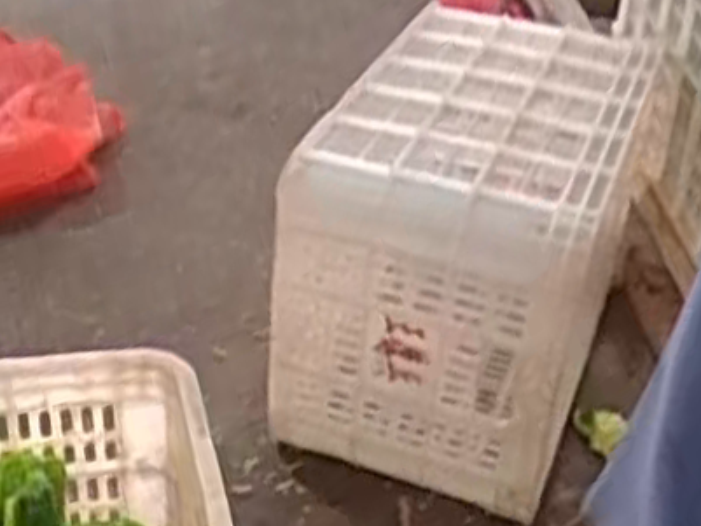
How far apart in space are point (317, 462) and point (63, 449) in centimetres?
35.0

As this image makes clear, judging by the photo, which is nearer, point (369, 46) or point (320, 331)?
point (320, 331)

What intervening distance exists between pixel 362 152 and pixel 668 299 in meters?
0.522

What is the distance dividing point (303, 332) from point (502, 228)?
0.247 m

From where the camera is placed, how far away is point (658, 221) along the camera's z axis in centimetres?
143.7

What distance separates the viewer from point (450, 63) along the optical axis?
1292 millimetres

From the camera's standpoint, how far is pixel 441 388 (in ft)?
3.697

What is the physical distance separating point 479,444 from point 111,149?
34.74 inches

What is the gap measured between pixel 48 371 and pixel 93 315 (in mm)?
513

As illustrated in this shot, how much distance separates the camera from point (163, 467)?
3.113ft

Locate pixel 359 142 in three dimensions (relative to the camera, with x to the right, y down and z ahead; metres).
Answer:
(0.009, -0.119, 1.141)

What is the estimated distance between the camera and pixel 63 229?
1.599 m

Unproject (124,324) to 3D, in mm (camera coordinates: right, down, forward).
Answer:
(-278, 75, 1411)

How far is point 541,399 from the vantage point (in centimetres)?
107.4

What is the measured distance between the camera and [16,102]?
1.783 meters

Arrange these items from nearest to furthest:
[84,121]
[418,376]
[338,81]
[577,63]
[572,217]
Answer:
[572,217] < [418,376] < [577,63] < [84,121] < [338,81]

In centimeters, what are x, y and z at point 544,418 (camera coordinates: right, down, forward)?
(18.1, 14.6, 108.7)

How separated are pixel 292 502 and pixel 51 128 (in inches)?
31.72

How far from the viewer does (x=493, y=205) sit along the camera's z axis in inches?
41.04

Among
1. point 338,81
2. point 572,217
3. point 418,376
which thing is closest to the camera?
point 572,217

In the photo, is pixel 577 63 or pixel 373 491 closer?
pixel 373 491

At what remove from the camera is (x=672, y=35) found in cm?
142.1

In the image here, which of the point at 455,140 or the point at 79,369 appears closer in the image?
the point at 79,369
